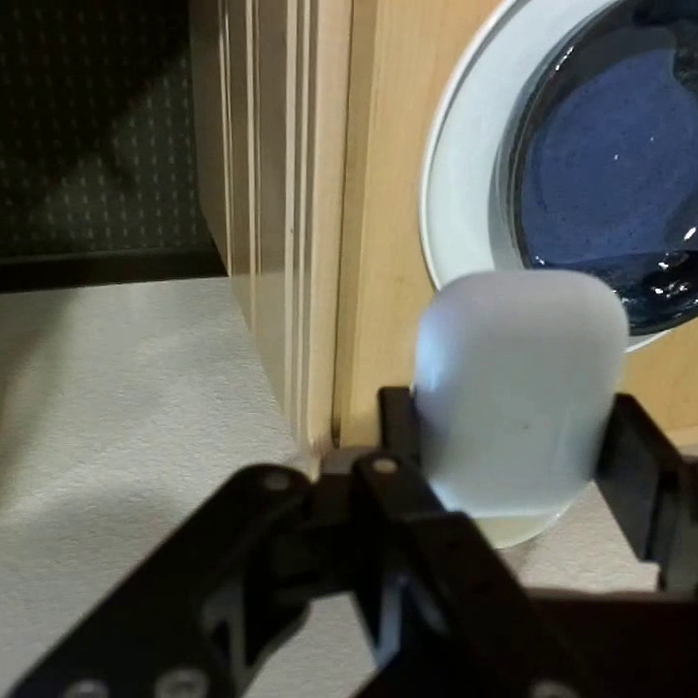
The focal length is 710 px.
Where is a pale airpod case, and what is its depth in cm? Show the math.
Pixel: (523, 372)
Edges: (413, 390), (606, 419)
Apparent size = √((606 - 413)² + (419 - 390)²) = 195 px
True size ≈ 4.3 cm
Depth = focal length · true size / apparent size = 710 · 4.3 / 195 = 15.7 cm
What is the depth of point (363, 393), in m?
0.475
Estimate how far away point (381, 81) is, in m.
0.369
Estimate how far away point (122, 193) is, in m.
1.059
